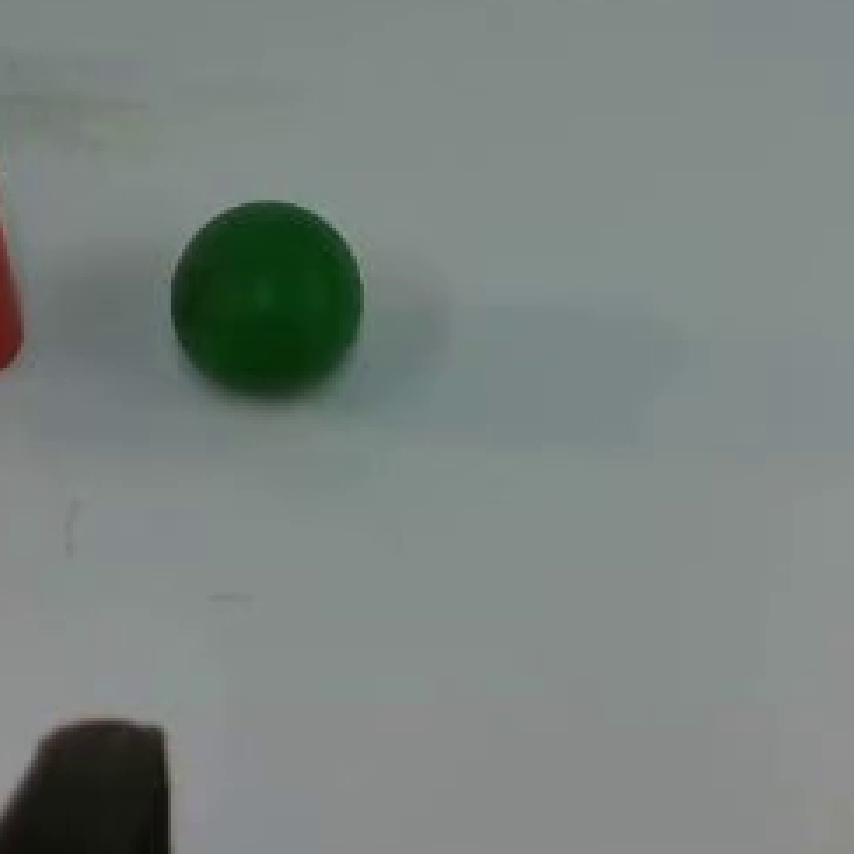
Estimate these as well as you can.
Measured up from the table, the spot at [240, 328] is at 2.7 cm.
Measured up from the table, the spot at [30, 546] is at 0.0 cm.
